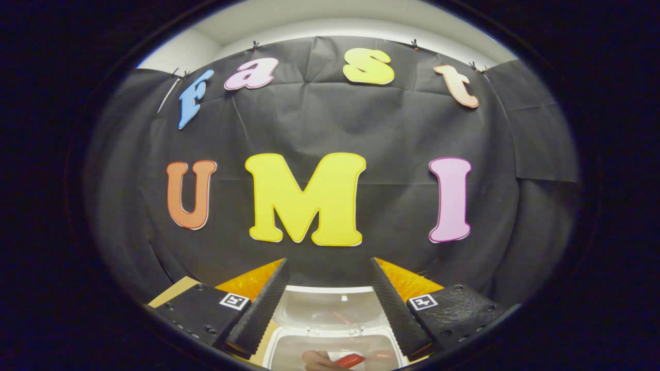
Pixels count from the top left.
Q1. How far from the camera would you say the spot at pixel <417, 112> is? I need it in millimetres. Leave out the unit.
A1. 426

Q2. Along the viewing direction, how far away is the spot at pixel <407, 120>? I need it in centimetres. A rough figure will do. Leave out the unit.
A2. 43

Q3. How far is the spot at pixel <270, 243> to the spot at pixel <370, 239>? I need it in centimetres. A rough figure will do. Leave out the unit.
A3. 30

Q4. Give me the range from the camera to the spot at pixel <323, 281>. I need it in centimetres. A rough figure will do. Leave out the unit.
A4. 46

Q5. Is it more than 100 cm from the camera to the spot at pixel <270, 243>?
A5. Nope.

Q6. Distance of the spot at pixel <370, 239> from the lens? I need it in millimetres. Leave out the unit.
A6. 454

